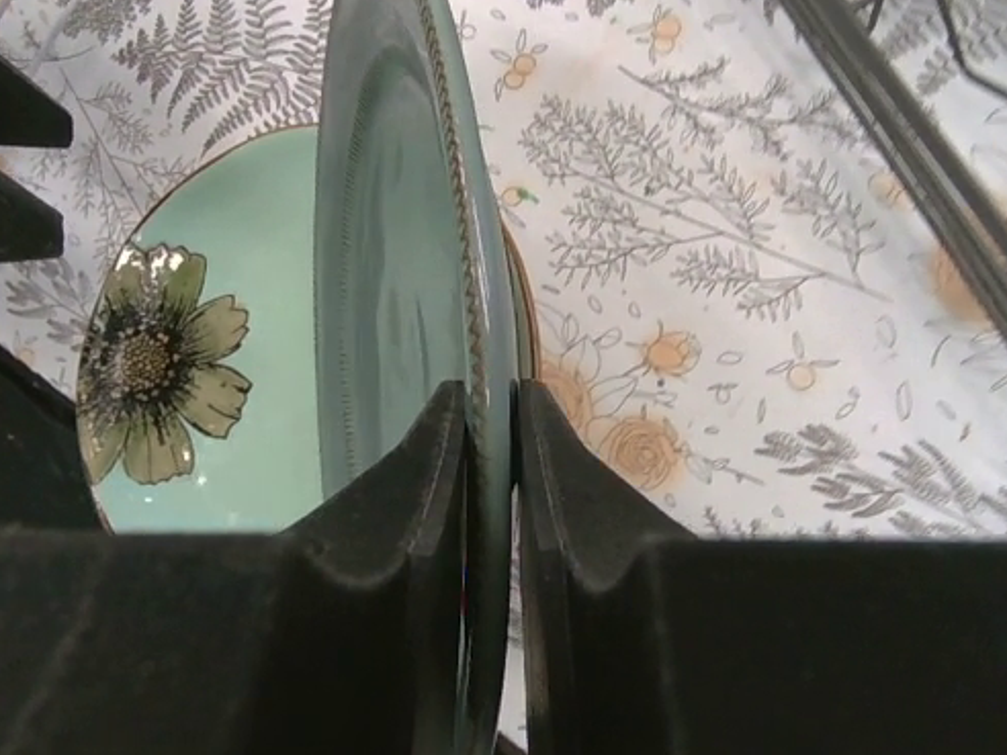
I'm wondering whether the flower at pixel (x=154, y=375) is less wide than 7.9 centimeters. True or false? True
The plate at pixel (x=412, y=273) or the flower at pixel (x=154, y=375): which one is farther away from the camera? The flower is more distant.
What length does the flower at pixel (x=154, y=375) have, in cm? Looks like 9.8 centimeters.
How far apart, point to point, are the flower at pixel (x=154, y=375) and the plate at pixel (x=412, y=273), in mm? My estimate is 178 millimeters.
